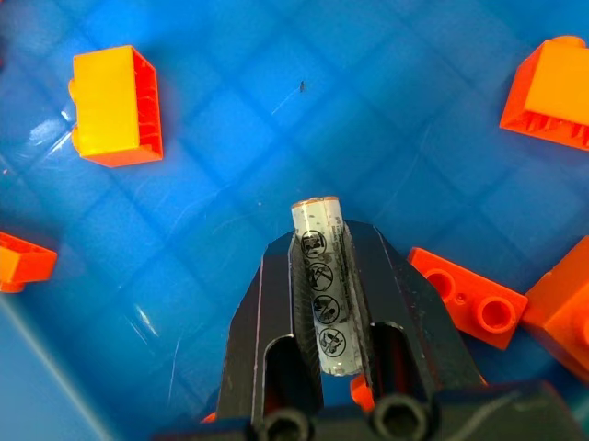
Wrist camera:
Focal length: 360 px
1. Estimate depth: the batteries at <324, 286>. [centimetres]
9.6 centimetres
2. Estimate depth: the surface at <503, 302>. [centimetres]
10.4 centimetres
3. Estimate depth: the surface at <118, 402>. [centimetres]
13.1 centimetres
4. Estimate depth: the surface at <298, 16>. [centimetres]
13.0 centimetres
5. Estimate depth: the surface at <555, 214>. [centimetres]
11.5 centimetres
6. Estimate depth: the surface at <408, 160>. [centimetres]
12.1 centimetres
